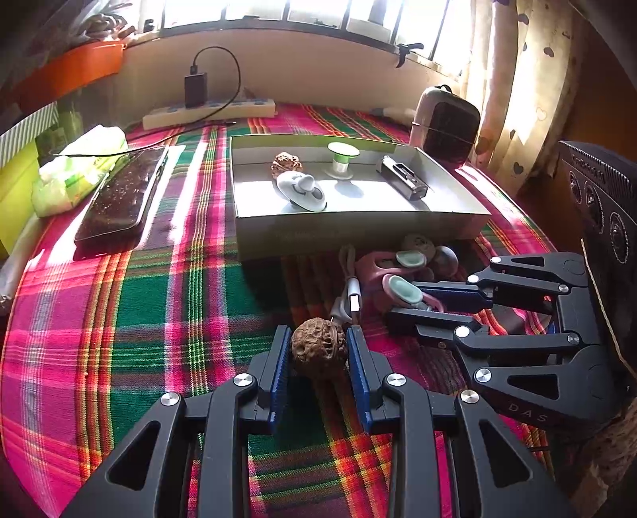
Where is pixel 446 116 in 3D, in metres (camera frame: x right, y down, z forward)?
(0.200, -0.240, 0.289)

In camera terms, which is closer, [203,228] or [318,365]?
[318,365]

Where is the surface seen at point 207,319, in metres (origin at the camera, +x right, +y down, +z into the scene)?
(-0.063, 0.028, 0.128)

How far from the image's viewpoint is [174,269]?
0.144 meters

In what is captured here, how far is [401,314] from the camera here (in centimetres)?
13.1

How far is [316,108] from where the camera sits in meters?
0.487

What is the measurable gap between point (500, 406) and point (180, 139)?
16.92 inches

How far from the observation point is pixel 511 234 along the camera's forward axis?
270 millimetres

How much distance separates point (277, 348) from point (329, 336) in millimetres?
25

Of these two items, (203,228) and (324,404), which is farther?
(203,228)

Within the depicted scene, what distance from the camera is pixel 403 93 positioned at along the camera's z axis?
51.6 cm

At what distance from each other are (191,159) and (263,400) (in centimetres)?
27.5

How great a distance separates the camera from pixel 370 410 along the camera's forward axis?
0.226 ft

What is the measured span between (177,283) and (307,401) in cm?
10.6

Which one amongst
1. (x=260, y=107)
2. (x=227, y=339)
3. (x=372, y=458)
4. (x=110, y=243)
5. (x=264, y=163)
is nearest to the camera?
(x=372, y=458)

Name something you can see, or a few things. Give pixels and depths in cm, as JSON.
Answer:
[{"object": "plaid cloth", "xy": [130, 318], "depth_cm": 11.6}]

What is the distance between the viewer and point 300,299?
0.486 feet

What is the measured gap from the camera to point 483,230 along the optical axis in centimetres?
25.1
